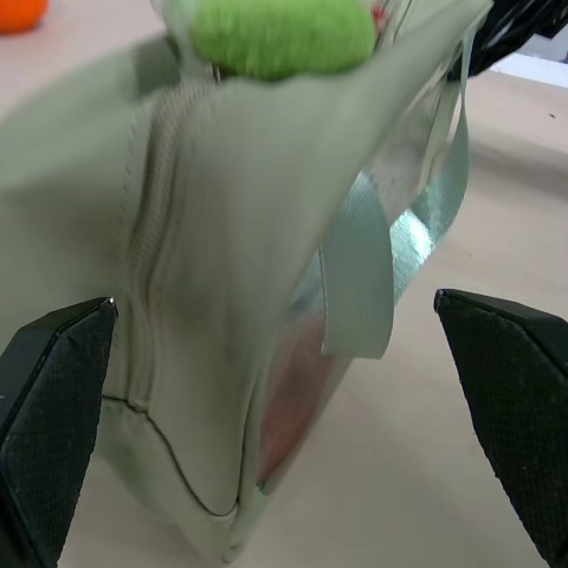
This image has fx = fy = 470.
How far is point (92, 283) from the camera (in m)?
0.108
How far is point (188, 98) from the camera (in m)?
0.094
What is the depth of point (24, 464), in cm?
6.1
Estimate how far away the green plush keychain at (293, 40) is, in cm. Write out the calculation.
True size ≈ 4.1 cm
Edges: (191, 40), (375, 40)
Apparent size = 375 - 191 = 184 px
Depth = focal length * true size / apparent size = 470 * 4.1 / 184 = 10.5 cm
